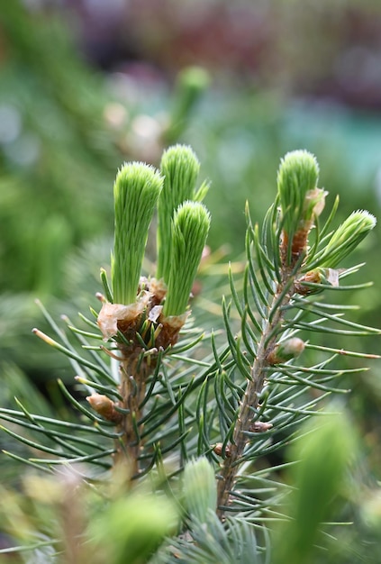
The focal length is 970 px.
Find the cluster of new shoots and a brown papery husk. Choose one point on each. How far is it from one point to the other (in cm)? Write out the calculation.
Cluster of new shoots: pixel (149, 296), depth ≈ 19.2 cm
Brown papery husk: pixel (121, 316), depth ≈ 18.7 cm
Difference in the image plane ≈ 0.7 cm
Depth difference = 19.2 - 18.7 = 0.5 cm
Straight-line distance = sqrt(difference in the image plane^2 + depth difference^2) = sqrt(0.7^2 + 0.5^2) = 0.9 cm
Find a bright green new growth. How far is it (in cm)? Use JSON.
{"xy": [131, 225], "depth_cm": 18.0}
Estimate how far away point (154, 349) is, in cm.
19.0
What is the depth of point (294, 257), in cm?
18.5
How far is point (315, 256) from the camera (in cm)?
18.4
